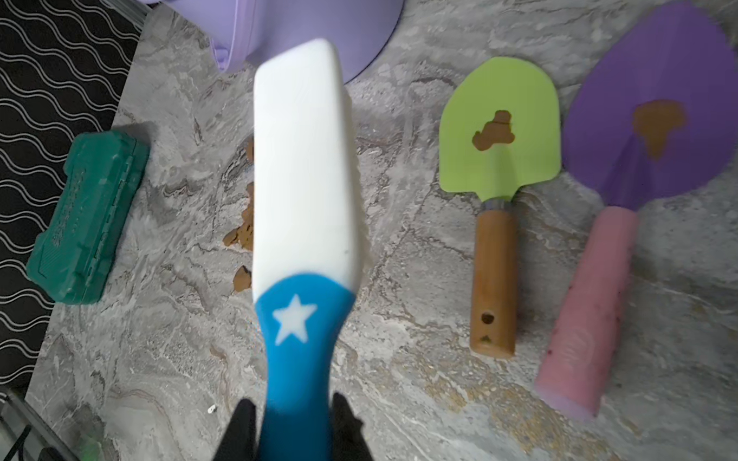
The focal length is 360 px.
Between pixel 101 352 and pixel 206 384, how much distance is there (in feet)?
0.71

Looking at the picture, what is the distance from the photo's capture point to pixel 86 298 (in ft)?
1.46

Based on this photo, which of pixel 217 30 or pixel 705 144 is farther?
pixel 217 30

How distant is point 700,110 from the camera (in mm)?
230

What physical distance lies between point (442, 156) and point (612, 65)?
0.10 metres

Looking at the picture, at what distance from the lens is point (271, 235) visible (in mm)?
105

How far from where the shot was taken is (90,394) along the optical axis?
41.9cm

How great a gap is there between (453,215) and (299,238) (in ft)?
0.64

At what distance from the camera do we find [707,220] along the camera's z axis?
8.86 inches

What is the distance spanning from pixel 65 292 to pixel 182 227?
0.638 feet

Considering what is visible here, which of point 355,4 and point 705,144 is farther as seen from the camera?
point 355,4

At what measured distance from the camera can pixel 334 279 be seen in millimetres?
97

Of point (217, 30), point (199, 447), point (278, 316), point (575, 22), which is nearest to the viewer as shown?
point (278, 316)

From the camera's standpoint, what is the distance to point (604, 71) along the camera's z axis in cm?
25.0

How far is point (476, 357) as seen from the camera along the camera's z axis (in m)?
0.25

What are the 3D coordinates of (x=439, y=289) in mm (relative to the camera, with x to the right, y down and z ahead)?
(45, 37, 271)

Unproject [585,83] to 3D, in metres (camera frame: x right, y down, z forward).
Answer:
(0.129, -0.085, 0.254)

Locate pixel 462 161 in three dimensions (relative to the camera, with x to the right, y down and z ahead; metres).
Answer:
(0.064, -0.048, 0.282)

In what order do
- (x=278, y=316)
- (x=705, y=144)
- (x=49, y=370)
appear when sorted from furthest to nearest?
(x=49, y=370)
(x=705, y=144)
(x=278, y=316)

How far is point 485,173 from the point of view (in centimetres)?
27.3

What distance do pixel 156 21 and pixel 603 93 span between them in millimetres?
721

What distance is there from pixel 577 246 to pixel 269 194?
203 millimetres

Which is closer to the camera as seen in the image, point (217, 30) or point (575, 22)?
point (217, 30)
